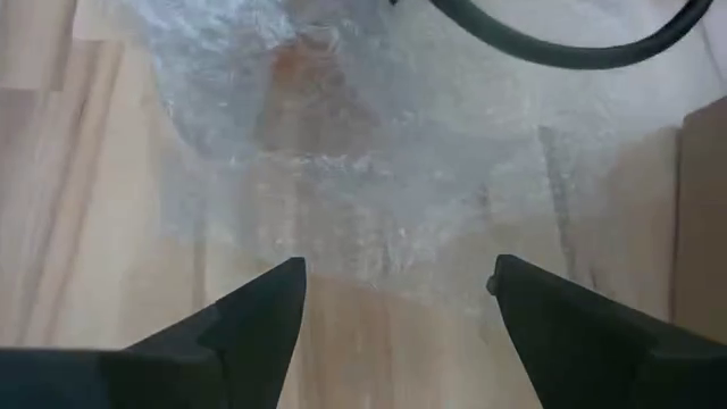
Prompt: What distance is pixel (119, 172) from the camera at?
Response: In this image, the depth of pixel (119, 172) is roughly 212mm.

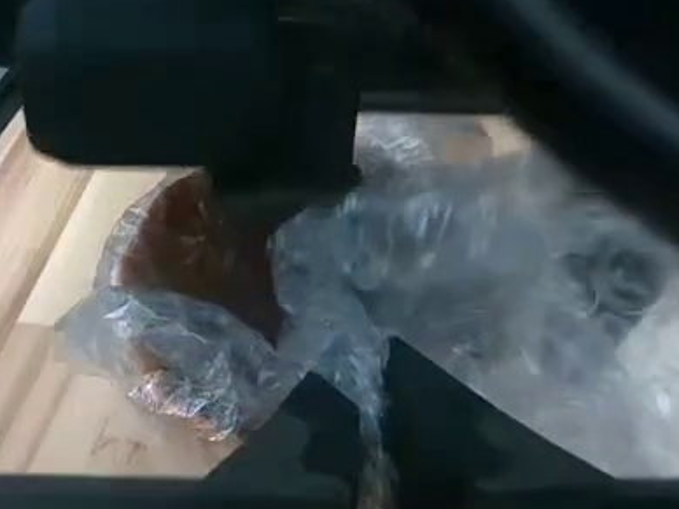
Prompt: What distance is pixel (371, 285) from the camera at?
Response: In this image, the depth of pixel (371, 285) is roughly 146mm.

